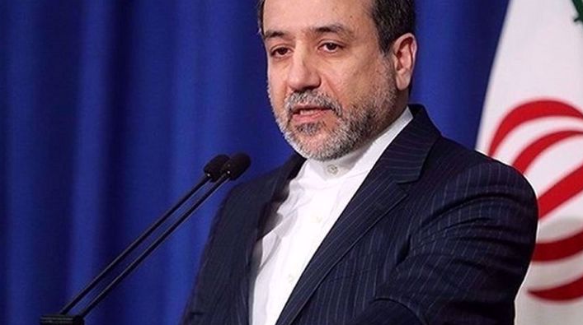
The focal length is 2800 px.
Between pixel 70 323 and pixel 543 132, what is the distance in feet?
5.93

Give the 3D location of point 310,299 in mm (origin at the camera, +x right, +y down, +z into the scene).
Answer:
(34, 245, 4979)

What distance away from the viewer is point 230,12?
299 inches

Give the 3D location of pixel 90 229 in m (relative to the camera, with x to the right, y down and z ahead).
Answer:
(-0.55, 0.18, 7.68)

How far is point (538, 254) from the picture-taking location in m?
6.20

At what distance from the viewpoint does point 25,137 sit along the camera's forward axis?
26.0ft

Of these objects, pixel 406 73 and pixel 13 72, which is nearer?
pixel 406 73

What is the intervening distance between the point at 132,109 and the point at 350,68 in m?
2.36

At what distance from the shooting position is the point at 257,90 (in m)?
7.57

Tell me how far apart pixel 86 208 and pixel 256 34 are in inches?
26.6

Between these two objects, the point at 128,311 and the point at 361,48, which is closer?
the point at 361,48

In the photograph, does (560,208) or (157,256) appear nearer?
(560,208)

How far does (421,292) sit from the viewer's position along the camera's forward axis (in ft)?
15.1

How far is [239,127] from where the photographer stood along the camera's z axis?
7.53 metres

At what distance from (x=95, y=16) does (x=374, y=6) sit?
233 cm

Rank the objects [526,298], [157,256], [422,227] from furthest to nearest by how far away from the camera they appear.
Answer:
[157,256] → [526,298] → [422,227]

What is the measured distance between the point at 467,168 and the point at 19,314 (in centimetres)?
291

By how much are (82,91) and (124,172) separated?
268mm

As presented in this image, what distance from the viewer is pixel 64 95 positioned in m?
7.96

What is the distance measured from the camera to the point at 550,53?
21.1ft

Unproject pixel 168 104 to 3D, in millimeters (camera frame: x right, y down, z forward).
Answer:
(-341, -162, 7751)

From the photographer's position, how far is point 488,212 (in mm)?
4937

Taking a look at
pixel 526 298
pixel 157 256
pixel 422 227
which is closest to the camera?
pixel 422 227
